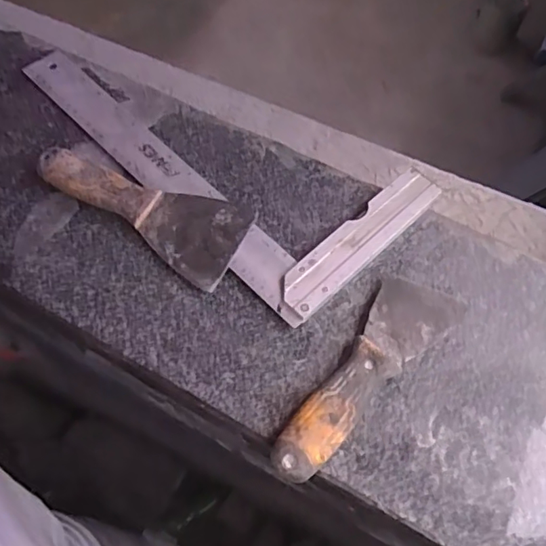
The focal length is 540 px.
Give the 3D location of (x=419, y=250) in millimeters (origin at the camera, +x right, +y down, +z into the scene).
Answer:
(113, -17, 418)

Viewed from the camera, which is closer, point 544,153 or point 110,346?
point 110,346

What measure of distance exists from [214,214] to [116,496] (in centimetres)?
120.3

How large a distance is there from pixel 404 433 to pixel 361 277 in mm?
117

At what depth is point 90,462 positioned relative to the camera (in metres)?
1.382

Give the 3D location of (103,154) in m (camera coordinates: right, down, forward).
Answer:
(-0.144, -0.101, 0.461)

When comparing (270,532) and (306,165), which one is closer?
(306,165)

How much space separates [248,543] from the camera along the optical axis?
136.0cm

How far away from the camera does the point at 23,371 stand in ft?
4.043

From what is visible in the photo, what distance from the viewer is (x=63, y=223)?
1.406 ft

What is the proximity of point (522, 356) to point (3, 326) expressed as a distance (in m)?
0.901

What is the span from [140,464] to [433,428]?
3.935 ft

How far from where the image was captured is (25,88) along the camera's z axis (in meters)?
0.499

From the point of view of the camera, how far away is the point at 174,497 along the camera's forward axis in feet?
4.570

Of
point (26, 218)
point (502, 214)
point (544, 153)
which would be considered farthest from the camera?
point (544, 153)

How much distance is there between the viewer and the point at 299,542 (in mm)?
1338

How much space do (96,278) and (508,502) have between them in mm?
318

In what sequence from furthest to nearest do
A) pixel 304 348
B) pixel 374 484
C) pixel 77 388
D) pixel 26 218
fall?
pixel 77 388
pixel 26 218
pixel 304 348
pixel 374 484

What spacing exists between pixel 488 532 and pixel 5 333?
0.924 meters

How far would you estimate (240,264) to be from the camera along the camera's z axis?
40.4cm

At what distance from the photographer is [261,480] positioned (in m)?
1.402

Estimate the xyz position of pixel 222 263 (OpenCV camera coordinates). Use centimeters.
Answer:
(-3.7, -0.7, 40.2)

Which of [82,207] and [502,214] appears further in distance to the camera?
[502,214]
